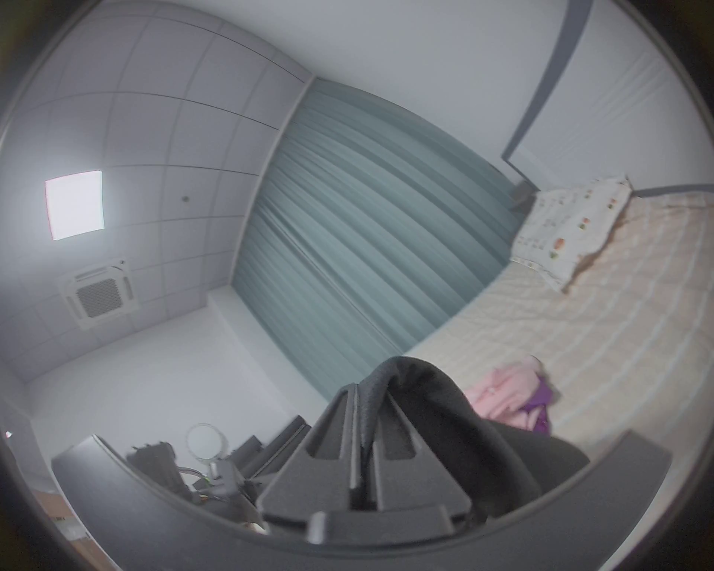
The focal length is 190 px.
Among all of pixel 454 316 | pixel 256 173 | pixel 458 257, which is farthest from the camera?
pixel 256 173

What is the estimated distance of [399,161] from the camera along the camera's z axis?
4.598 feet

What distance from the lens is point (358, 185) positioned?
5.279 ft

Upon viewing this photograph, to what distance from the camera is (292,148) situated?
1805 mm

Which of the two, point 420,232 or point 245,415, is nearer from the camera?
point 420,232

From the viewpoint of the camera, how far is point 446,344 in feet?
3.19

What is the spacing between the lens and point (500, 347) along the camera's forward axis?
1.772 ft

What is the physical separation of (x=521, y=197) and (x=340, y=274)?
5.457ft

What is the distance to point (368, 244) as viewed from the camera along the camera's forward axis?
1718mm

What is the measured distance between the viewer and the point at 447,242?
4.639 ft

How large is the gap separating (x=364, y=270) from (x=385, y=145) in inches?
44.32

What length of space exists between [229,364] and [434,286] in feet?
9.93

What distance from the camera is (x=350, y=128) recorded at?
4.852 feet

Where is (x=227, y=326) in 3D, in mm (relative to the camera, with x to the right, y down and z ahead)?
(-1999, 620, 2631)

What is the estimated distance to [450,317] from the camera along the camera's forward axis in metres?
1.54

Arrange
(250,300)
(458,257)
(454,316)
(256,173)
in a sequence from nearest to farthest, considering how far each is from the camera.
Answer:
(454,316), (458,257), (256,173), (250,300)

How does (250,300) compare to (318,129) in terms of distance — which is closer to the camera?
(318,129)

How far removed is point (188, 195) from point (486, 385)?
8.600 feet

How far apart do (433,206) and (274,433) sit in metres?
3.33

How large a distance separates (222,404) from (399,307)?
270.4cm

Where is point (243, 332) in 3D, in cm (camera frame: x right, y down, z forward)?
(-173.0, 71.6, 266.7)

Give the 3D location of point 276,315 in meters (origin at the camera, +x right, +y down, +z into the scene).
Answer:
(-1.155, 0.414, 2.645)

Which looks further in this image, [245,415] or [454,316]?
[245,415]
